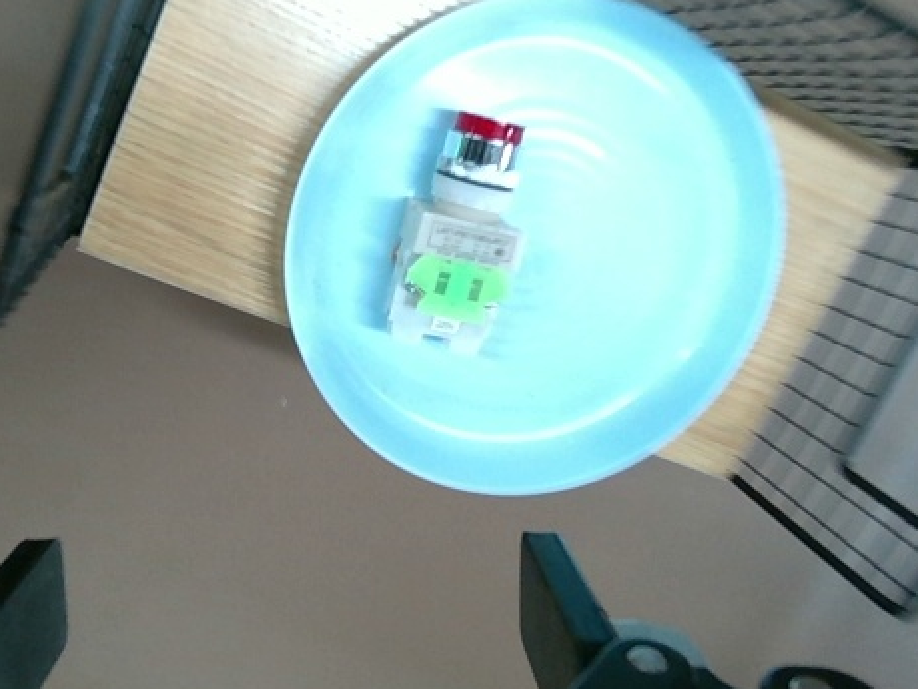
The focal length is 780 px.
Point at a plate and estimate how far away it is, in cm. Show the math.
Position in the image: (647, 206)
Edges: (349, 427), (720, 55)
Size in the image = √((720 - 349)² + (427 - 55)²) = 525 px
Physical size ≈ 18.3 cm
Distance = focal length × physical size / size in the image = 780 × 18.3 / 525 = 27.2 cm
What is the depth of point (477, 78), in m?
0.266
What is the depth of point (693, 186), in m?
0.294
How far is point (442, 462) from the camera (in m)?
0.294
